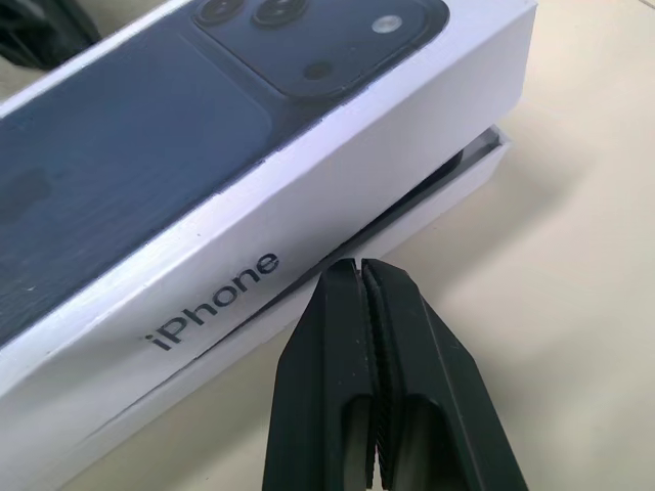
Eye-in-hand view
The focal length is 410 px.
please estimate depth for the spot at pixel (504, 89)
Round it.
4 inches
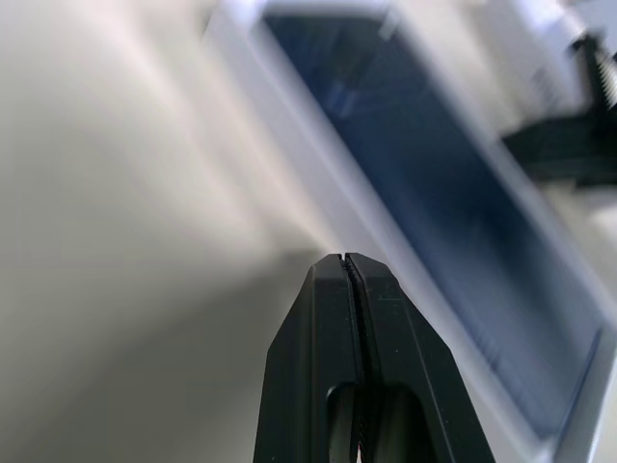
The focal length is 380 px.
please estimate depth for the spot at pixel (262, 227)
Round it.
4 inches
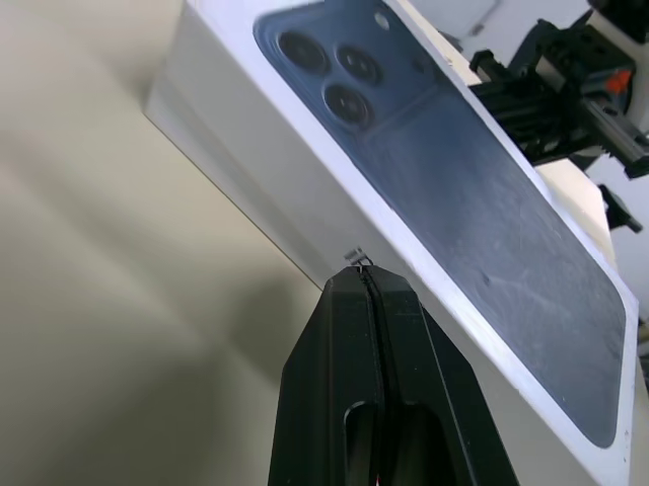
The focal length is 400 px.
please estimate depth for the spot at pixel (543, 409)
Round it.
4 inches
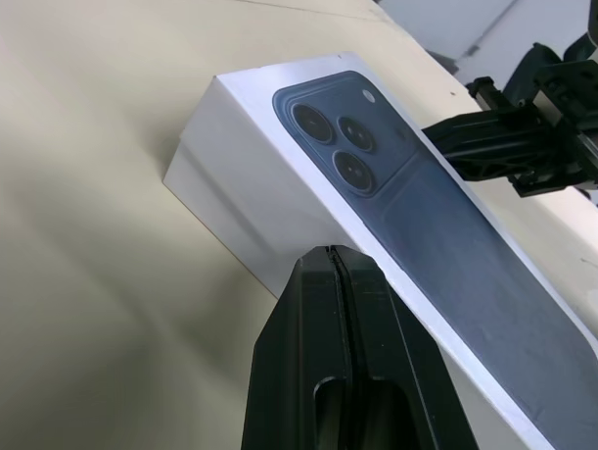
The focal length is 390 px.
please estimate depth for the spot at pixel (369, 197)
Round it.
4 inches
